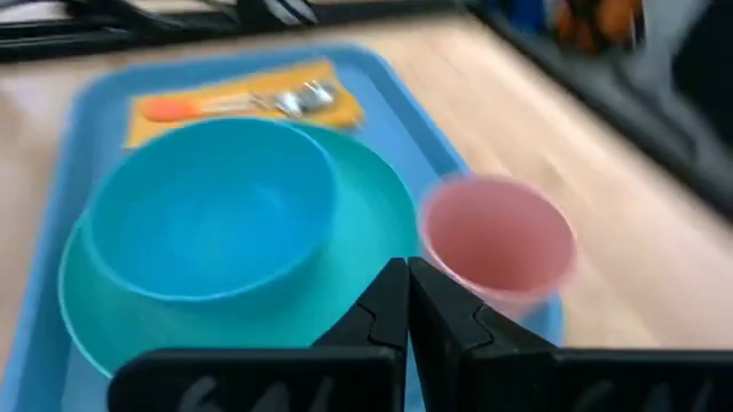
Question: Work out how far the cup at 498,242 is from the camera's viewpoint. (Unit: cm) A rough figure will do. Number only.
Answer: 23

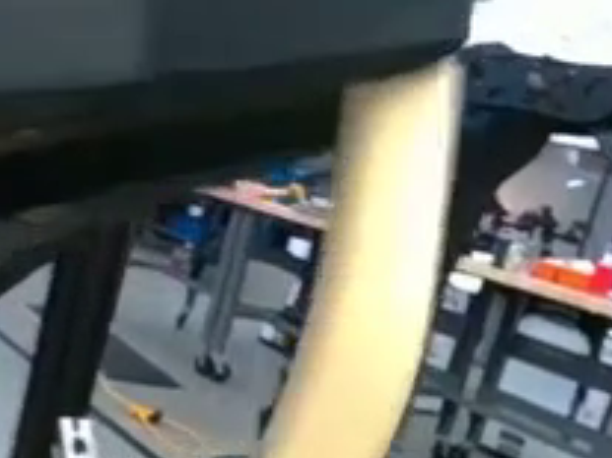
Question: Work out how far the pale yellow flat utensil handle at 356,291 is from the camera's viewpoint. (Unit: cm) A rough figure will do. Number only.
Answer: 10

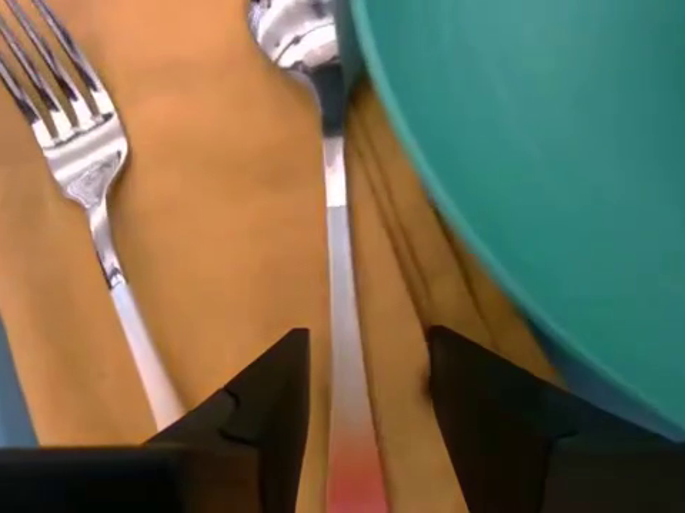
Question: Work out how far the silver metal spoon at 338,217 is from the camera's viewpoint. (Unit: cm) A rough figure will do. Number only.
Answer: 11

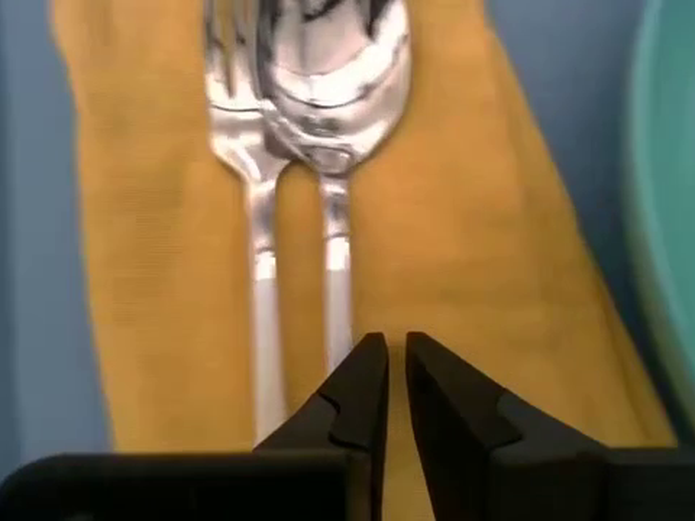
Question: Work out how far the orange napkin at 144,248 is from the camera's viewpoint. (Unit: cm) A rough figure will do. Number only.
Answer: 11

